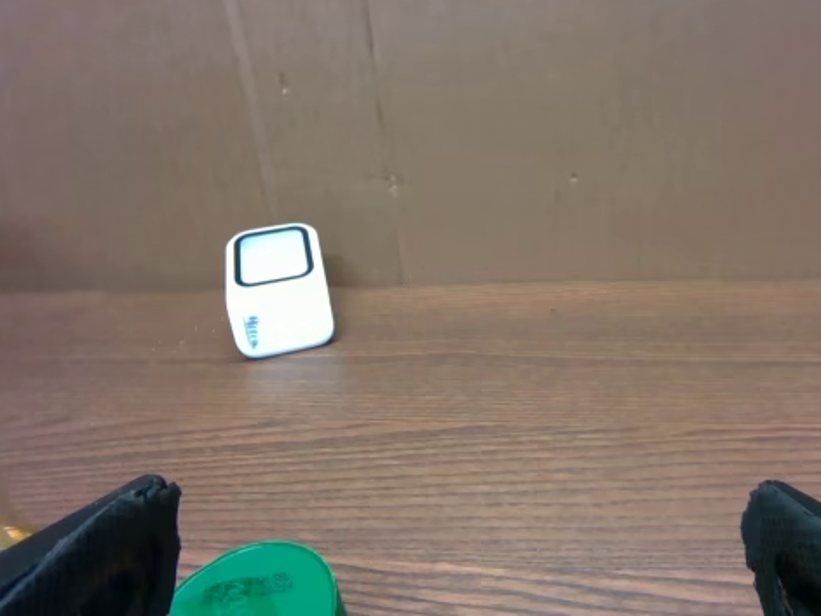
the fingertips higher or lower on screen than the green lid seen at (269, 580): higher
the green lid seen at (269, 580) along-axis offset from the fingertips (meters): 0.073
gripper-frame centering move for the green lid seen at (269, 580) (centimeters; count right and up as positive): (-7.7, -10.9)
